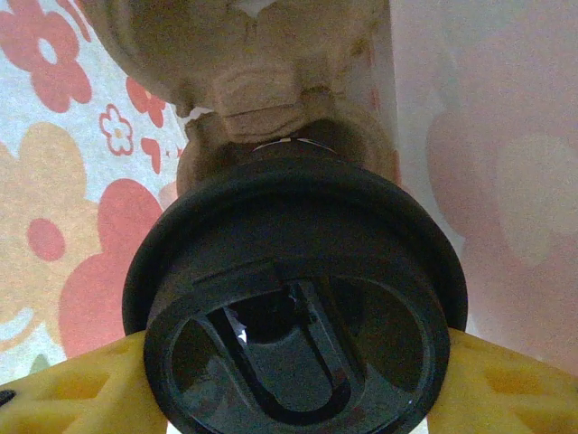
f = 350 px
Find the distance between the takeout coffee seen at [298, 299] and pixel [130, 99]. Answer in mm. Roughly is fine.
Answer: About 114 millimeters
Give me the depth of the takeout coffee seen at [298, 299]. Answer in mm. Roughly is fine.
Answer: About 71 millimeters
How much farther from the viewer is pixel [130, 99] than pixel [169, 212]? Answer in mm. Roughly is fine.
Answer: About 57 millimeters
What depth would a depth sensor at the camera report for pixel [52, 393]? Answer in mm. Roughly is fine.
Answer: About 68 millimeters
What distance is pixel [288, 391] from the camera at? Answer in mm. Roughly is fine.
Answer: About 81 millimeters
